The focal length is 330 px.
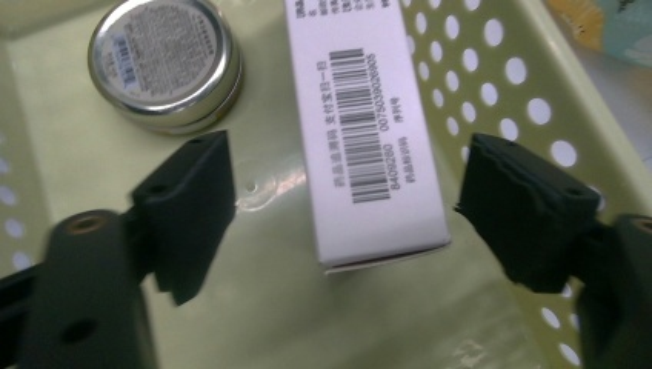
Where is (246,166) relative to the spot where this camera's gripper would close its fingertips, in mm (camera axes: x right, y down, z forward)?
(-44, -4, 59)

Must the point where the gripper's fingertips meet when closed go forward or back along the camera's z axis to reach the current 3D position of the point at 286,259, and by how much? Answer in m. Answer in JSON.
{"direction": "forward", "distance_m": 0.051}

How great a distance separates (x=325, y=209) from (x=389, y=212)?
0.013 metres

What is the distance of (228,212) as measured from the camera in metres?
0.101

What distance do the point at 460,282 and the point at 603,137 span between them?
90 mm

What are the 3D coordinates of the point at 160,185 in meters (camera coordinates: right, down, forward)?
(-0.037, 0.000, 0.075)

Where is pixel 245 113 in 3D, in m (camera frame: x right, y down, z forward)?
(-0.041, -0.037, 0.171)

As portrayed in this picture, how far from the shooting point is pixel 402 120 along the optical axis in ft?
0.243

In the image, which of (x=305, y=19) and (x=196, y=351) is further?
(x=196, y=351)

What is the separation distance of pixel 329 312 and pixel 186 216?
0.099m

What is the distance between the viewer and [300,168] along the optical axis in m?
0.166

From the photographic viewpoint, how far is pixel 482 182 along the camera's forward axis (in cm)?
9.1

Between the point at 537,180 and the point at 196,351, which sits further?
the point at 196,351

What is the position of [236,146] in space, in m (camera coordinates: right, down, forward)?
(-0.045, -0.019, 0.168)

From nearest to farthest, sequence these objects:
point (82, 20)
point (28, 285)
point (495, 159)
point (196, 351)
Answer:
point (28, 285) < point (495, 159) < point (196, 351) < point (82, 20)

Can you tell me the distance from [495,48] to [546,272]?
0.076 meters

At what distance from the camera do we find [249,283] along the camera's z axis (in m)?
0.156

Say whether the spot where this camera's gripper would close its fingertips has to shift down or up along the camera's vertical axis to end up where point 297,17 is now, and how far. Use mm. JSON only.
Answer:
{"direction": "up", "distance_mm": 35}

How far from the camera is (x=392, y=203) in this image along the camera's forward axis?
70 millimetres

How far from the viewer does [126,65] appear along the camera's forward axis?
0.153m

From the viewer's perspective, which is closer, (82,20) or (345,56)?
(345,56)

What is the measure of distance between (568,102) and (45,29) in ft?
0.801

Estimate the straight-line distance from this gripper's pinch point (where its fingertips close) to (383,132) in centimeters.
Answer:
3.6

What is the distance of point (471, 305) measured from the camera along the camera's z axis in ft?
0.510

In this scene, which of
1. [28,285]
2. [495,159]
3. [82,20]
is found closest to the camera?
[28,285]

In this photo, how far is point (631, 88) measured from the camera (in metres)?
0.180

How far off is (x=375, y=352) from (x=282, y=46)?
0.160 meters
